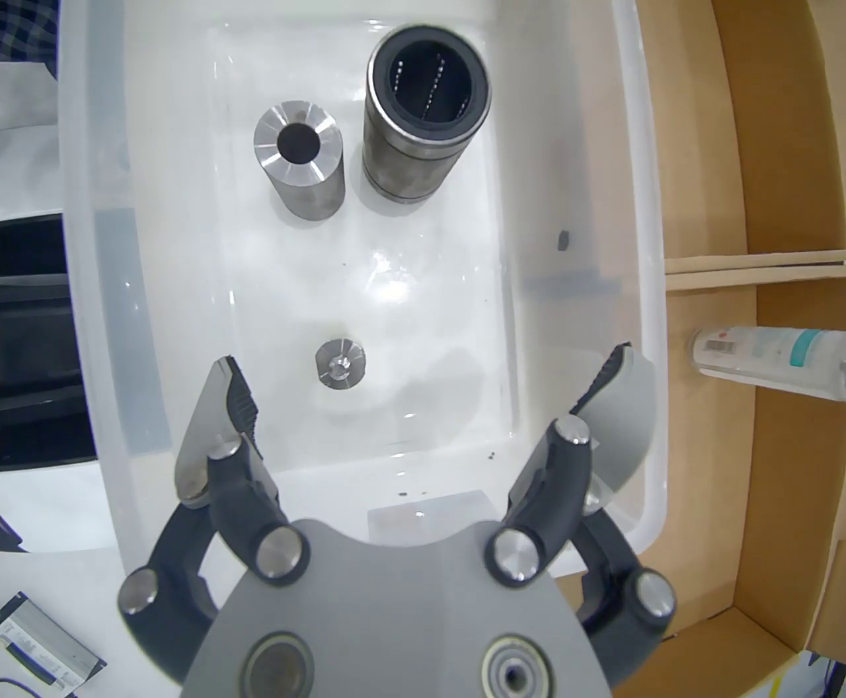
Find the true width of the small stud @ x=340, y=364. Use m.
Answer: 0.023 m
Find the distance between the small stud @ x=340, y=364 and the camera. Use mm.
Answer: 149 mm
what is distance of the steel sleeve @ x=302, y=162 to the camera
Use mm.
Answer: 139 mm
